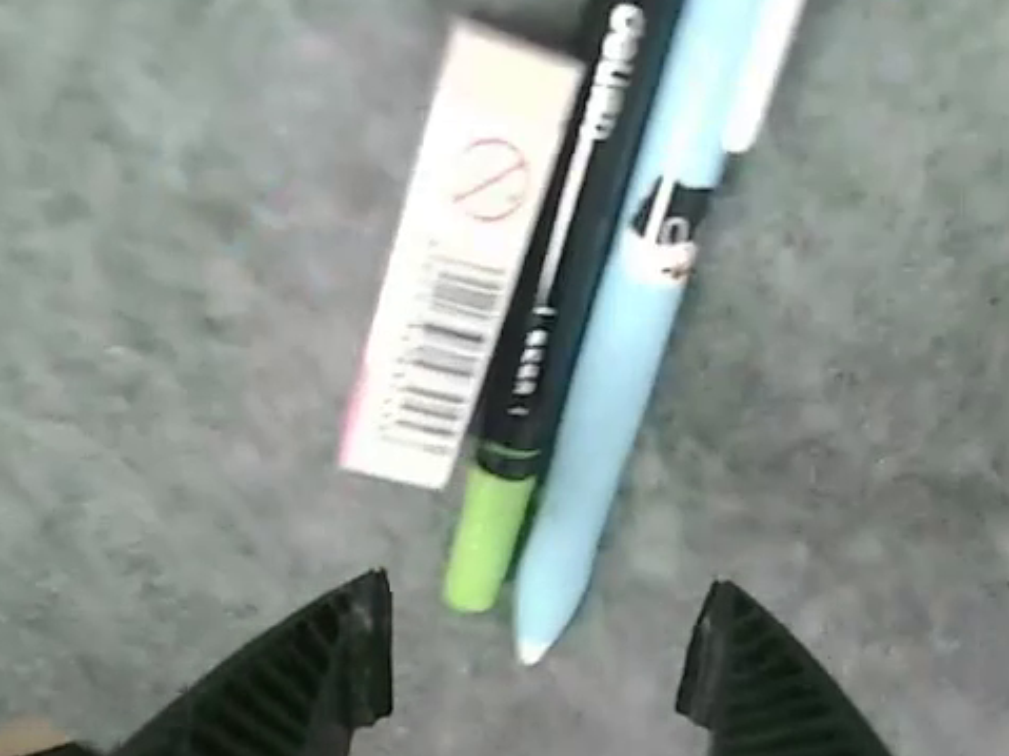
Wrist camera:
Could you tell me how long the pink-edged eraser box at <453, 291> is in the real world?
2.3 inches
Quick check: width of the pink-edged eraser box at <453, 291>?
0.6 inches
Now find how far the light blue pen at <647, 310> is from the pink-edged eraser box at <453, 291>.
1.1 inches
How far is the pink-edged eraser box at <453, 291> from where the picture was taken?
4.8 inches
